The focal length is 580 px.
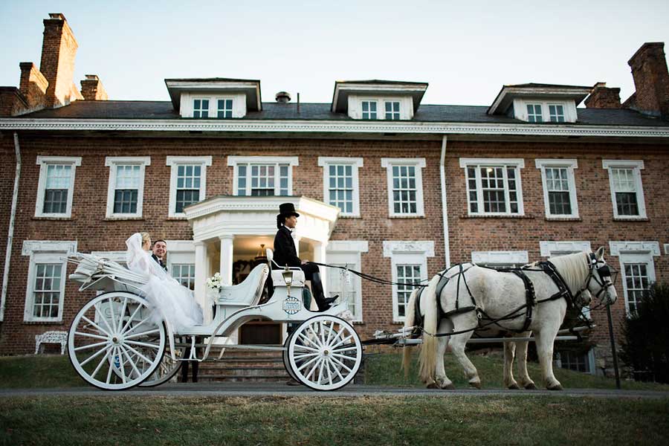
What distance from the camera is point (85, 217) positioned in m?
16.3

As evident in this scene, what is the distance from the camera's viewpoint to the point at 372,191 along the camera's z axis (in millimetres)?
16984

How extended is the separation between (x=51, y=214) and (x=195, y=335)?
37.0 ft

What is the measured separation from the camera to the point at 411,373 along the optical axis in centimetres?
1214

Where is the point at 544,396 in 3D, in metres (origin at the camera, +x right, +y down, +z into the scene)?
(2.44, 2.02, 6.79)

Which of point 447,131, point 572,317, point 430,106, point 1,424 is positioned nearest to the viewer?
point 1,424

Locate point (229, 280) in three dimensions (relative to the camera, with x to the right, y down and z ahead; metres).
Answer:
(-2.44, 1.34, 13.55)

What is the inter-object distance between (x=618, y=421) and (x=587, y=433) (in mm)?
704

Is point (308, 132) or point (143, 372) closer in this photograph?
point (143, 372)

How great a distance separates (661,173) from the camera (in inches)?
707

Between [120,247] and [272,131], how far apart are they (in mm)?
5297

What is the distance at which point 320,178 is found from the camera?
17.0 metres

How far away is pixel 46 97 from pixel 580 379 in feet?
56.8

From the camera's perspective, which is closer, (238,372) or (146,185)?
(238,372)

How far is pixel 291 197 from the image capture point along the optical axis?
562 inches

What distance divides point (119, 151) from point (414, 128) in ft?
28.0

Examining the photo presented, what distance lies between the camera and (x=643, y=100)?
68.9 feet

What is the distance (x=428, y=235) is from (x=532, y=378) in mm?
6104

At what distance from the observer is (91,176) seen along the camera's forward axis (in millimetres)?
16656

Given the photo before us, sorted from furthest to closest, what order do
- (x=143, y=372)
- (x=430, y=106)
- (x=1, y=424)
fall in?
(x=430, y=106) > (x=143, y=372) > (x=1, y=424)

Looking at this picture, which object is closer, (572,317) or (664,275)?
(572,317)

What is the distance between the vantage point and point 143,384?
7703 millimetres

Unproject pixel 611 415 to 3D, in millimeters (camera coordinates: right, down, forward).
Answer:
(2922, 2028, 6164)
